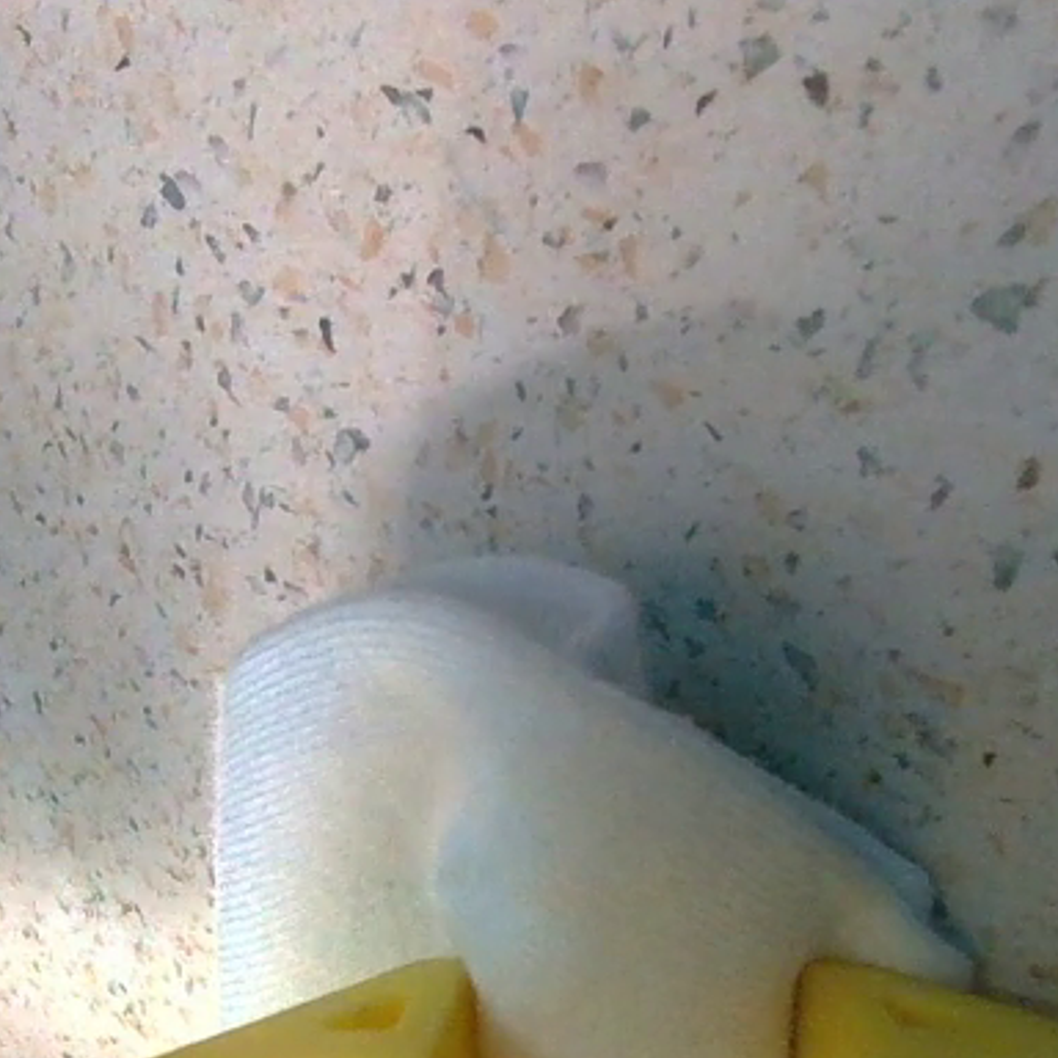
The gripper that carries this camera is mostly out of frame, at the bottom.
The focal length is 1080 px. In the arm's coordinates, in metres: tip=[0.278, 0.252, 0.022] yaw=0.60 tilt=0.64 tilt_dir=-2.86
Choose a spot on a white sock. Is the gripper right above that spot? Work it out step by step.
White sock: pixel (571, 852)
Spot straight below the gripper: (645, 1015)
Error right in the picture ~ -0.002 m
Error up in the picture ~ 0.018 m
Picture right, in the arm's axes = (cos(yaw), sin(yaw)) = (cos(0.60), sin(0.60)) = (0.825, 0.565)
Picture up, in the arm's axes = (-sin(yaw), cos(yaw)) = (-0.565, 0.825)
Move = error right * picture right + error up * picture up = -0.002 * (0.825, 0.565) + 0.018 * (-0.565, 0.825) = (-0.012, 0.014) m
Target = tip + move = (0.278, 0.252) + (-0.012, 0.014) = (0.266, 0.266) m
Length of the move = sqrt((-0.012)**2 + 0.014**2) = 0.018 m
Lined up (within 0.02 m)? 0.018 < 0.02, so yes
